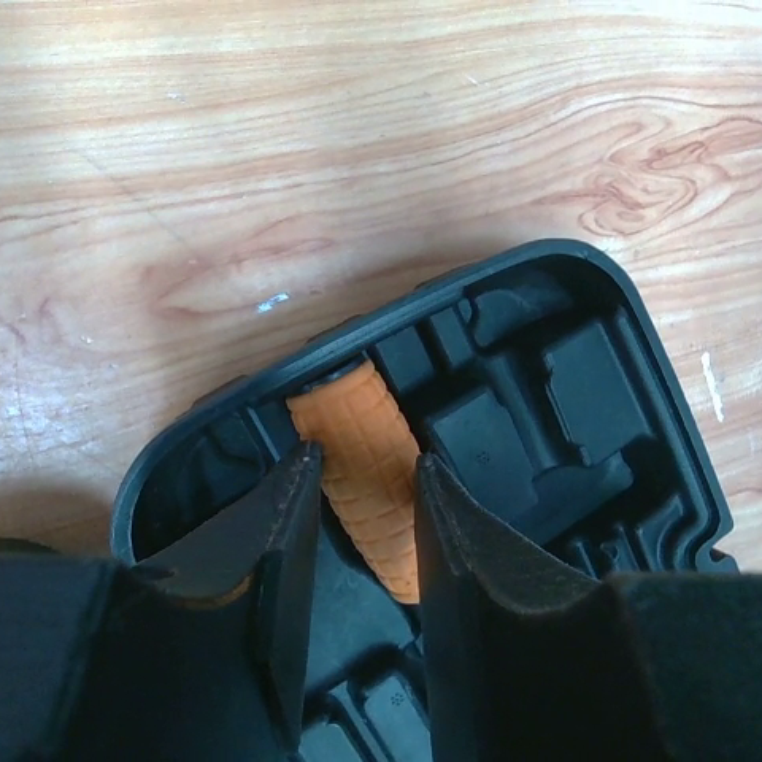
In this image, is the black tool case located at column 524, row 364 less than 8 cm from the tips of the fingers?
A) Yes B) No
A

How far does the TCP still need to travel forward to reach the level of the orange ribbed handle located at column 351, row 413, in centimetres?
0.7 cm

